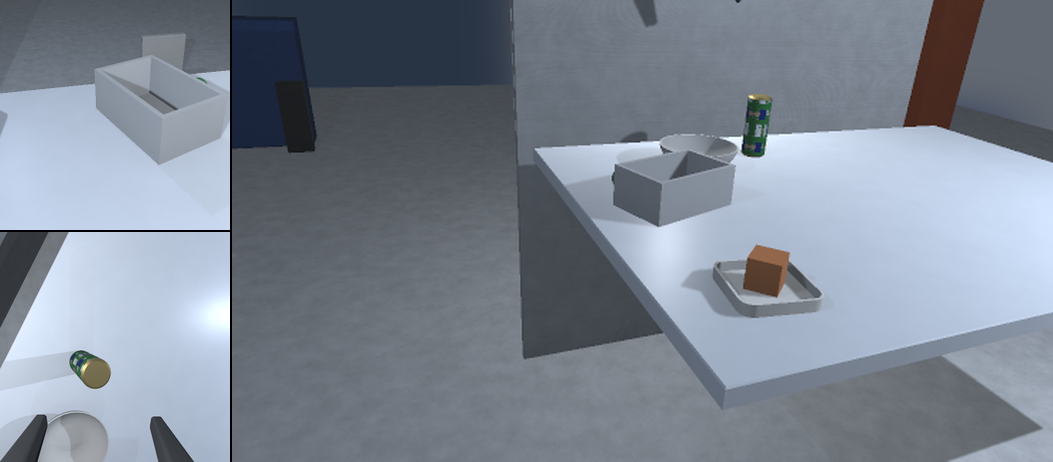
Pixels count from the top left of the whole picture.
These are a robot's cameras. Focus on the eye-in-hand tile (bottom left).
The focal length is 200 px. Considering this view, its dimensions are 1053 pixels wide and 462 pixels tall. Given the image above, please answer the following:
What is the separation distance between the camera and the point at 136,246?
49.1 centimetres

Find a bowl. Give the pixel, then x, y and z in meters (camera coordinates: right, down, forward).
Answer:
(75, 439), at (-0.095, 0.217, 0.474)

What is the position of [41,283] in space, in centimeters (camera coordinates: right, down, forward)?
(-37.7, -32.7, 101.6)

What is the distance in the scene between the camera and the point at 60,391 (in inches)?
17.93

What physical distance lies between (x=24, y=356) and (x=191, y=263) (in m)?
0.480

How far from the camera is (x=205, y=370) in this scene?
23.78 inches

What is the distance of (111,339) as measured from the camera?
489mm

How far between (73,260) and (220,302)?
0.425m

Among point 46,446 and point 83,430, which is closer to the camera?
point 46,446

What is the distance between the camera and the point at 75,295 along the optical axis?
1.470 feet

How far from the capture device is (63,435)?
46.3 centimetres

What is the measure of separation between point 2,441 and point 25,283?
80.0 cm

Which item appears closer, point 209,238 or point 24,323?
point 24,323

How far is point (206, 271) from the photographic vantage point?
572 millimetres

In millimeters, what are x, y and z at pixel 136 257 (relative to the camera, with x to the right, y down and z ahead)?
(50, -214, 493)

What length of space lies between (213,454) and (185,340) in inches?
14.67

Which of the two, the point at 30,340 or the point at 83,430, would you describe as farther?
the point at 83,430

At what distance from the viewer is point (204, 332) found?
59.0 centimetres

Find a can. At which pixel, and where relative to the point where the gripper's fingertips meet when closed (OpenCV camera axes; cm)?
[90, 369], offset (-3.0, -1.3, 20.0)
